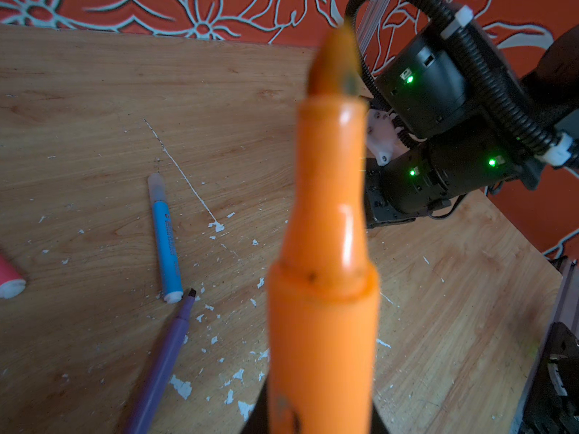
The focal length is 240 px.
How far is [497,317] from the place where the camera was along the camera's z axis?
33.7 centimetres

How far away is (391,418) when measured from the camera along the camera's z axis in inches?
9.26

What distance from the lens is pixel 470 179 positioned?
0.179 meters

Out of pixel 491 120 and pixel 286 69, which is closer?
pixel 491 120

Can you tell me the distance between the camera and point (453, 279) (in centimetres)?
34.9

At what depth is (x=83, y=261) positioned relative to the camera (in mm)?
232

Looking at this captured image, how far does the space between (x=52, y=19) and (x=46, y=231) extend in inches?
13.78

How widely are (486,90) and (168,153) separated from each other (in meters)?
0.324

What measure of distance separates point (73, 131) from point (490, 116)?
403 millimetres

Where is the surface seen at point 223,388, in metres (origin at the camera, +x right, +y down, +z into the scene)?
(-0.054, 0.134, 0.213)

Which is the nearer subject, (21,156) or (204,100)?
(21,156)

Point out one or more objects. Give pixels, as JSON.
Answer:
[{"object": "orange pen", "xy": [325, 263]}]

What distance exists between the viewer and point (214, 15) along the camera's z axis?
0.479 m

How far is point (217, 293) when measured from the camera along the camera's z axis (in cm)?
24.9

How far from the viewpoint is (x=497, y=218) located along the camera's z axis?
0.468 m

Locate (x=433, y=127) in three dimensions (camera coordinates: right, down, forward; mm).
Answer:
(105, -61, 168)

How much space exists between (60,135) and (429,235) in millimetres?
500

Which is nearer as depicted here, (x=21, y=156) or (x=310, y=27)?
(x=21, y=156)
